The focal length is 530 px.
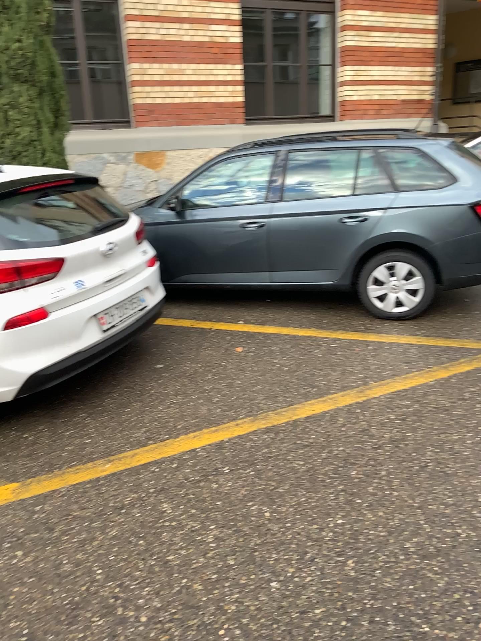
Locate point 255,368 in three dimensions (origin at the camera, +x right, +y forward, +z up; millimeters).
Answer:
(111, 3682, -378)

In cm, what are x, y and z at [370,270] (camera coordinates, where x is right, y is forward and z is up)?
(107, 434, 35)

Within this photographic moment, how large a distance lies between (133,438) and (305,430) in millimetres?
947

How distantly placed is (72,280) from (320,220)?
217 cm

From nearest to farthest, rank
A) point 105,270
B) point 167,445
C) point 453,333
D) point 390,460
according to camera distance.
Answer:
point 390,460 → point 167,445 → point 105,270 → point 453,333

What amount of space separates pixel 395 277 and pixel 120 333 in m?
2.23

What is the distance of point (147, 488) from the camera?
2.49m

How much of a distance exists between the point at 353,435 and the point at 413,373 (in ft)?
2.87

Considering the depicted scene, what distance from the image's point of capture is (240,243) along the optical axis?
4555 millimetres

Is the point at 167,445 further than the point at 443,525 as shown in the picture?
Yes

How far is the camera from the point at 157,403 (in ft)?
10.8

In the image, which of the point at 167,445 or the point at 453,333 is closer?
the point at 167,445

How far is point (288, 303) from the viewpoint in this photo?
4.85 meters

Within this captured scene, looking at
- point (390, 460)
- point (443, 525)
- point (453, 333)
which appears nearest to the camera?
point (443, 525)

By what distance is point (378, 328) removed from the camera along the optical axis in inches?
166

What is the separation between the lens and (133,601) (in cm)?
190

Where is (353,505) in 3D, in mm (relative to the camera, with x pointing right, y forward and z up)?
(491, 2299, -831)

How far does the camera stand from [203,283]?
4.87 m

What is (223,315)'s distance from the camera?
4691 millimetres

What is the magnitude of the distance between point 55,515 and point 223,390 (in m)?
1.33

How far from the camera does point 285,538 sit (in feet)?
7.04

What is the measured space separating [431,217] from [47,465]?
10.6 ft

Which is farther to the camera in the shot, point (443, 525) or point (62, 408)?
point (62, 408)
